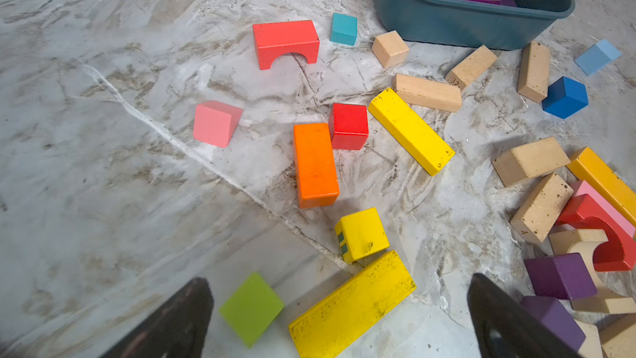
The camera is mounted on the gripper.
Compute the lateral displacement of the red arch @ (285,42) from the center of the fingertips. Answer in centimetres.
=> left 5.0
Verify: TCP axis passes within 1.2 centimetres of the orange block @ (315,165).
=> No
With respect to the gripper, is the yellow bar @ (410,130) located on the left or on the right?
=> right
i need the depth for the orange block @ (315,165)
Answer in centimetres. Just the number.
=> 19.1
